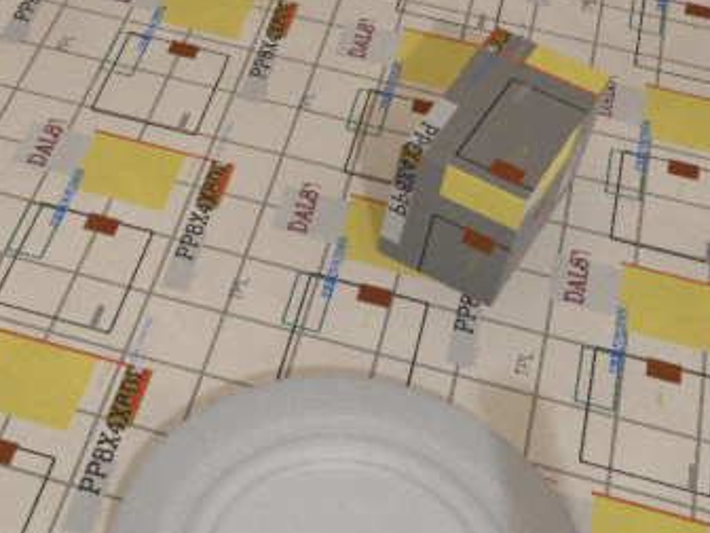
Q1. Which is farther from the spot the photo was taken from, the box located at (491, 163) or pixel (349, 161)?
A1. pixel (349, 161)

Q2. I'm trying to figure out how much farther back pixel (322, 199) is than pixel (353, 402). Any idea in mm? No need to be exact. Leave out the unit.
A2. 107

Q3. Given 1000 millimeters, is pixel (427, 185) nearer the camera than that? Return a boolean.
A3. true

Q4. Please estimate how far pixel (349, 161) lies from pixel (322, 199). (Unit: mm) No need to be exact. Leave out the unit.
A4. 37

